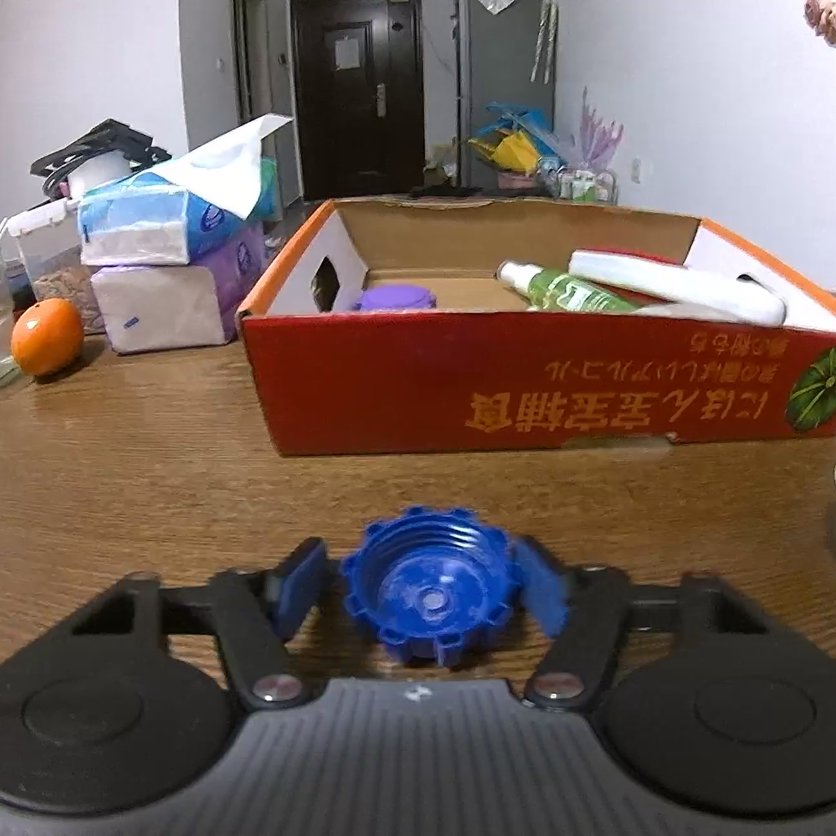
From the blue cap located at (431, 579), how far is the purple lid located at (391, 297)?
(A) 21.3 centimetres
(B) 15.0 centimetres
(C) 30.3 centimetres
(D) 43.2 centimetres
A
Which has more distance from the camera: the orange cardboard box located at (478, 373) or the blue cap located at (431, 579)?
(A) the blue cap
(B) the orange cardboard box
B
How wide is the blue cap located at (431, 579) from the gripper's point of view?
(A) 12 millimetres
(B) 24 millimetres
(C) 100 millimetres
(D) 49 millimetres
D
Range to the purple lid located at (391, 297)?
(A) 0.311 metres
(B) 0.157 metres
A
